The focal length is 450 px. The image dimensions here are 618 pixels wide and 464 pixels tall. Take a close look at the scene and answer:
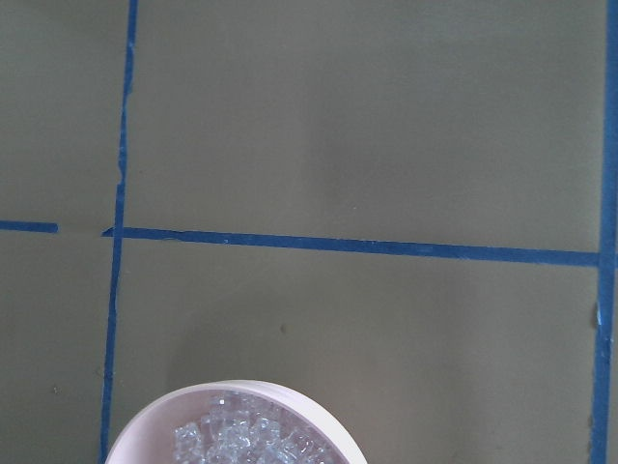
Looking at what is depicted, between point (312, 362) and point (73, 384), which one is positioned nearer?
point (312, 362)

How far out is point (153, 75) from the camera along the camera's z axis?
1.380 ft

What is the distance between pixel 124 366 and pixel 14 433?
15.2 cm

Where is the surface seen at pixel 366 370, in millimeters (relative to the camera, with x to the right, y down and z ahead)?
(45, 111, 354)

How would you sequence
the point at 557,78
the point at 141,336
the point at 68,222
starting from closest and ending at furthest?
the point at 557,78
the point at 141,336
the point at 68,222

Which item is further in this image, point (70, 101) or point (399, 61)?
point (70, 101)

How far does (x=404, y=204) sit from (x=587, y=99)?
0.485 ft

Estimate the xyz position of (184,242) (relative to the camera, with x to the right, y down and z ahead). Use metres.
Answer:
(-0.113, 0.011, 0.404)

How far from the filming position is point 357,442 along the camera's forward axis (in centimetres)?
35.3

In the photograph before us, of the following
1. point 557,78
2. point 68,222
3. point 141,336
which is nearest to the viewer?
point 557,78

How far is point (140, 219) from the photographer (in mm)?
418

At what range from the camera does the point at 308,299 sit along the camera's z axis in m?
0.370

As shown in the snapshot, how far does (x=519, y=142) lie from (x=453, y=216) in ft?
0.234

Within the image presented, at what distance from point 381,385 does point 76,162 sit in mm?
356

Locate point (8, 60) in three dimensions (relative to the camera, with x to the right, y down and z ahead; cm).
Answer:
(-32.2, -18.1, 47.3)

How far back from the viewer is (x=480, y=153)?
0.336 metres

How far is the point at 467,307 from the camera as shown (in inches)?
13.19

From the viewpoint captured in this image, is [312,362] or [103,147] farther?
[103,147]

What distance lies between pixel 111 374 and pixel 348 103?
0.329m

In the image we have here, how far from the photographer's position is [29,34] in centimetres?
46.6

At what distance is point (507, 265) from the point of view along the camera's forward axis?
0.328 m

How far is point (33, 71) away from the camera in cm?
46.3

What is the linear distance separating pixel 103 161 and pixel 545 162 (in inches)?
15.21
